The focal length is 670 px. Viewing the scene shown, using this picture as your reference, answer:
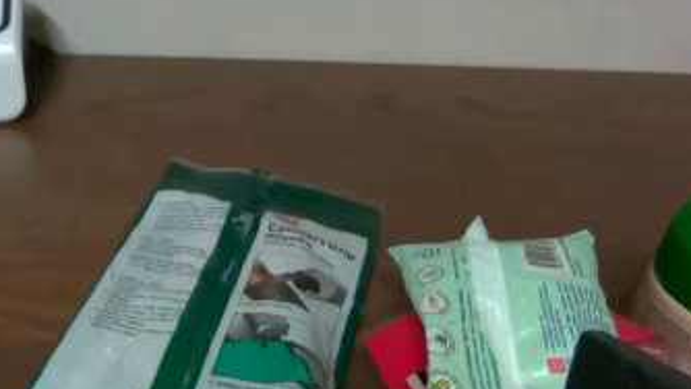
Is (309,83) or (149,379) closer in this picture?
(149,379)

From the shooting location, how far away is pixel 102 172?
0.428 meters

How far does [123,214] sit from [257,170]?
0.320ft

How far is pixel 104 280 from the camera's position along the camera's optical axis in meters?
0.338

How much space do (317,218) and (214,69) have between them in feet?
0.768

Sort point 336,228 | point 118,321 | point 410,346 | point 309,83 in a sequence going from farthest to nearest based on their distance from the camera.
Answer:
point 309,83 → point 336,228 → point 118,321 → point 410,346

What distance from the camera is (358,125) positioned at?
518 mm

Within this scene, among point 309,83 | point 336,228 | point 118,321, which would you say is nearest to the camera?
point 118,321

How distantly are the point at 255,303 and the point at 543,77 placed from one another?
0.401 m

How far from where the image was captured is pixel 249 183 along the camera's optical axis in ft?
1.416

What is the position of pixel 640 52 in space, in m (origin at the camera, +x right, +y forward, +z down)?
(0.250, 0.631, -0.124)

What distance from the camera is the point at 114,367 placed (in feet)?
0.940

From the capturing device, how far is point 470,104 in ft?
1.850

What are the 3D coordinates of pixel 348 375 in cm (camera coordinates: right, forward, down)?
(0.0, 31.5, 8.2)

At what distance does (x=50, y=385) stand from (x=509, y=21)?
0.477 m

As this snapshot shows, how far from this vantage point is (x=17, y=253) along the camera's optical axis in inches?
13.86

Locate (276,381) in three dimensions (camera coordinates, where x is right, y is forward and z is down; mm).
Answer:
(-29, 281, 77)

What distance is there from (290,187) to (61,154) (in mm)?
163

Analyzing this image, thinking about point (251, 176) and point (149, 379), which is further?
point (251, 176)

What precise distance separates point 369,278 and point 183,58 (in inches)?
12.39

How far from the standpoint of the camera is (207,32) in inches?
22.61

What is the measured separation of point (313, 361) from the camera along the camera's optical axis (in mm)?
296

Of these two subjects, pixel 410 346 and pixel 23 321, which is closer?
pixel 410 346
